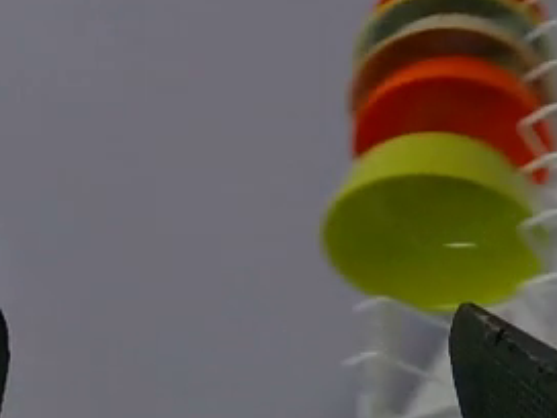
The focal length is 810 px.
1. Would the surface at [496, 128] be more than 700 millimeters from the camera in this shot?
No.
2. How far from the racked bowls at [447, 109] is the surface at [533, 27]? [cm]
roughly 7.5 centimeters
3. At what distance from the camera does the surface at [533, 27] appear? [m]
Estimated at 0.452 meters.
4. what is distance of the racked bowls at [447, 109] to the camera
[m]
Depth: 0.428 meters.
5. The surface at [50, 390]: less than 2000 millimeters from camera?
Yes.
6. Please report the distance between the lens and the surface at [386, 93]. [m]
Estimated at 0.432 meters.
